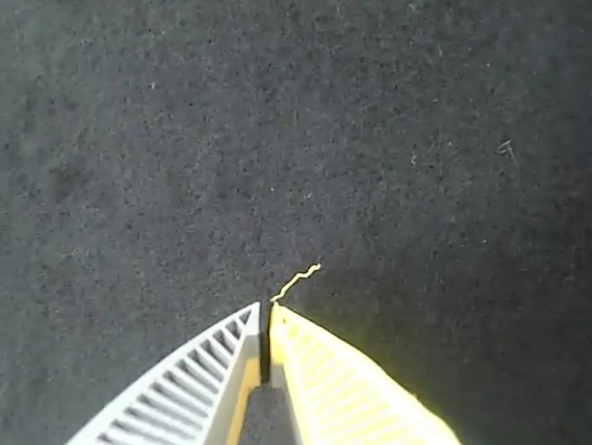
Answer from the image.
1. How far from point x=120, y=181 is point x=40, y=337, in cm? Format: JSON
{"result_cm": 5.9}
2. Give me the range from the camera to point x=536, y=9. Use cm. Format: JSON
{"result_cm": 14.2}
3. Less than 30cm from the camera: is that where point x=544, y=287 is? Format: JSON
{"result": true}
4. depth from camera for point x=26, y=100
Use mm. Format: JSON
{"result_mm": 184}
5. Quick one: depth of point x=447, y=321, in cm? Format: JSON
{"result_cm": 13.7}
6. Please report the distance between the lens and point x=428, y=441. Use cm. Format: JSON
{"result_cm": 8.2}
